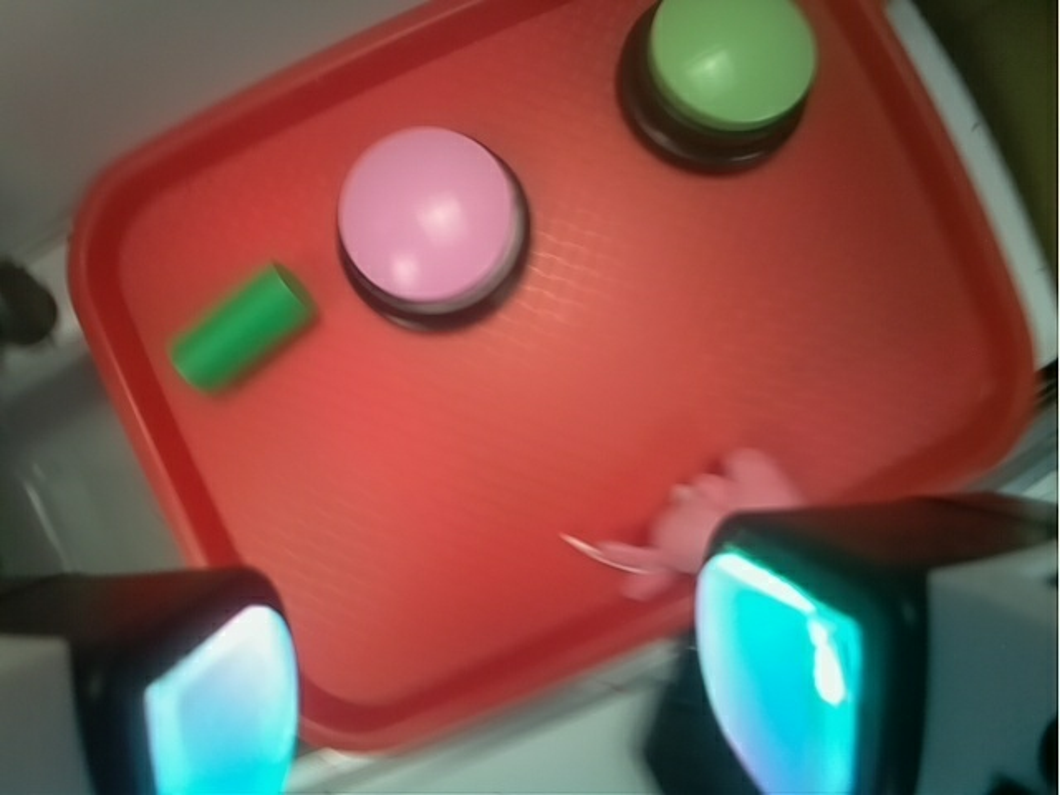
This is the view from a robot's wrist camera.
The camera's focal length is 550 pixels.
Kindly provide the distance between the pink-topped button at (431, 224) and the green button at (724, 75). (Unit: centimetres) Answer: 13.5 centimetres
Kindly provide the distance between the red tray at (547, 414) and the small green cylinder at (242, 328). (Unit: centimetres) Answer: 14.2 centimetres
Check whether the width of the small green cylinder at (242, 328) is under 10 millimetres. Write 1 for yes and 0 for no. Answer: 0
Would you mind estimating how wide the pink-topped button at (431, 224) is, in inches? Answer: 3.0 inches
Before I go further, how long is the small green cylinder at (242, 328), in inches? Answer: 2.6 inches
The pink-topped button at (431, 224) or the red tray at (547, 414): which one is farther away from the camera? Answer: the red tray
